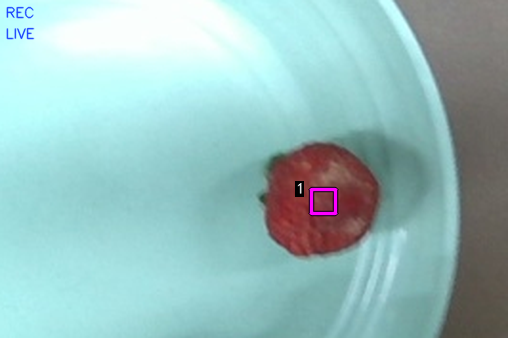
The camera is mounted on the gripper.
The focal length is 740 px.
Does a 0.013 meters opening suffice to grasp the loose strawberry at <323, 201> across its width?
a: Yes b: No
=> b
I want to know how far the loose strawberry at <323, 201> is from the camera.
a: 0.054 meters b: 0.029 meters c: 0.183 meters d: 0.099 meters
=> c
